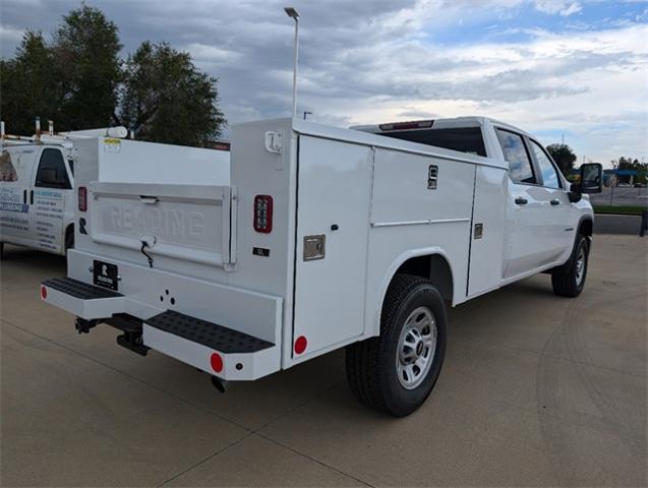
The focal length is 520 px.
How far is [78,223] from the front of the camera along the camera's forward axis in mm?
3906

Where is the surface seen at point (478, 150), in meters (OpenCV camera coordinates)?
(1.43, -0.86, 4.81)

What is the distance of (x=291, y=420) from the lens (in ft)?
11.4

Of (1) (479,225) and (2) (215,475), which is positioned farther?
(1) (479,225)

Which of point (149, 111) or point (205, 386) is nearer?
point (205, 386)

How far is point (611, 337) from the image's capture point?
561 cm

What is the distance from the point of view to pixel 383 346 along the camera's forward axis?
3.16m

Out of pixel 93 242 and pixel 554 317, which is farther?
pixel 554 317

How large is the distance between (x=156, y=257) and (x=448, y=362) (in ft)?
9.02

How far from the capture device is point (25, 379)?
3990 mm

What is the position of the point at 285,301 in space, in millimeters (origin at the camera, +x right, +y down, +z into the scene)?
(-188, 279, 2518)

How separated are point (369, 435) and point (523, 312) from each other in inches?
158

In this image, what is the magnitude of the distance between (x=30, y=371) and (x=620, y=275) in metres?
9.61

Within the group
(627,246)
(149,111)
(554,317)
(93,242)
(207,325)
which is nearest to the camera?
(207,325)

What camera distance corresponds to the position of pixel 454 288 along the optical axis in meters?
3.97

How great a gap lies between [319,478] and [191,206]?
1653mm

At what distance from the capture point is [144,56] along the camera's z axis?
27.1m

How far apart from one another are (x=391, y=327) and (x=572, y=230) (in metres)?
4.58

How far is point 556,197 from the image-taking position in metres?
6.10

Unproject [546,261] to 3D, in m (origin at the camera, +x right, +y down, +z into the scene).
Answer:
(2.71, 0.22, 6.30)

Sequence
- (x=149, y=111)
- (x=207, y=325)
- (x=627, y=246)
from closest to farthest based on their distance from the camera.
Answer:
(x=207, y=325) → (x=627, y=246) → (x=149, y=111)

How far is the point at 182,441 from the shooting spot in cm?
315

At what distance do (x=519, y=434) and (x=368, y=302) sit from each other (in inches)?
53.9
